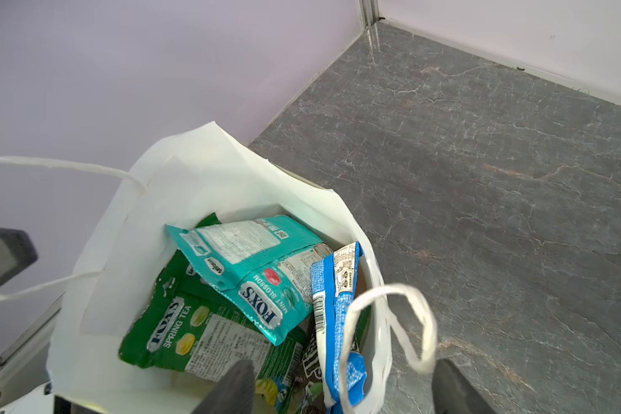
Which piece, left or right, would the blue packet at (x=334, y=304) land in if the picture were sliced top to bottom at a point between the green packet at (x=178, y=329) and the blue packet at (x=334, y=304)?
right

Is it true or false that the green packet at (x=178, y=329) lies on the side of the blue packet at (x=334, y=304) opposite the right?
true

